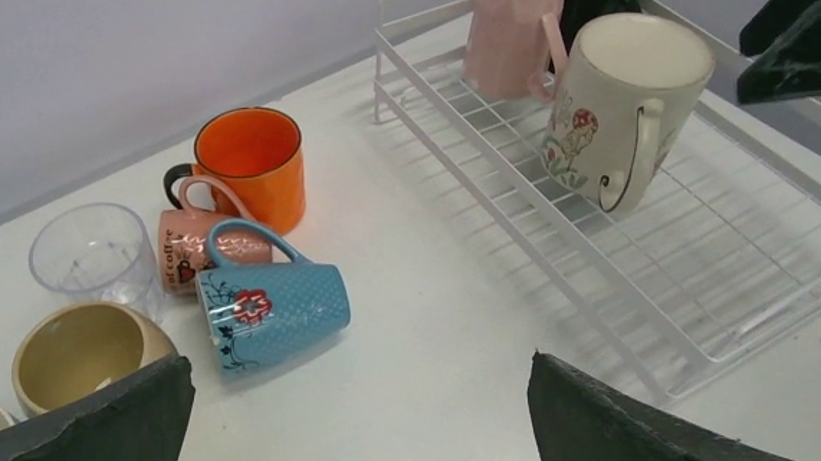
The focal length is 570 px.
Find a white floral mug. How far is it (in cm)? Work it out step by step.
Position in the image: (640, 69)
Edges: (563, 77), (676, 134)
Size in pixels = sqrt((676 - 563)^2 + (134 - 77)^2) = 127 px
Physical size ≈ 9.7 cm
Distance = focal length * physical size / size in pixels = 570 * 9.7 / 127 = 43.5 cm
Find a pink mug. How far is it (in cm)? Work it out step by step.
Position in the image: (515, 36)
Edges: (472, 22), (558, 27)
Size in pixels = sqrt((558 - 472)^2 + (27 - 22)^2) = 86 px
Physical size ≈ 8.0 cm
Distance = focal length * physical size / size in pixels = 570 * 8.0 / 86 = 53.0 cm
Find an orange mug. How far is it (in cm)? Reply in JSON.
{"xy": [250, 147], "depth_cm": 51.2}
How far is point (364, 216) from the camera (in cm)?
53.5
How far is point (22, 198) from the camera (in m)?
0.565
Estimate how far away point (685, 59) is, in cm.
41.3
